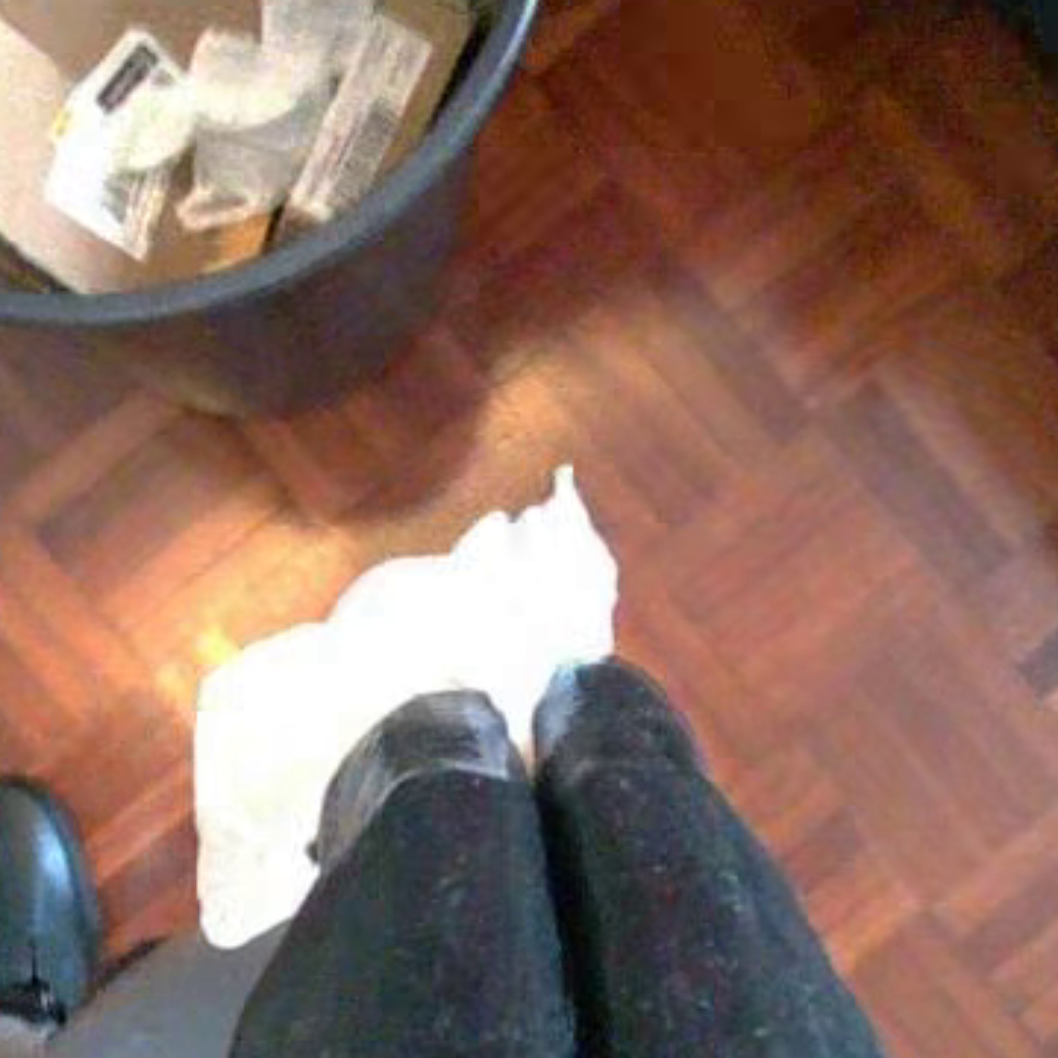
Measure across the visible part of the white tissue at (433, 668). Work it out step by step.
Actual size ≈ 5.1 cm
Edge pixels: (198, 829), (606, 551)
Size in pixels = √((606 - 198)² + (829 - 551)²) = 494 px
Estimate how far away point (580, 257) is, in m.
0.64
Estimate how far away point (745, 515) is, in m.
0.65
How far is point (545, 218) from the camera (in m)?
0.64
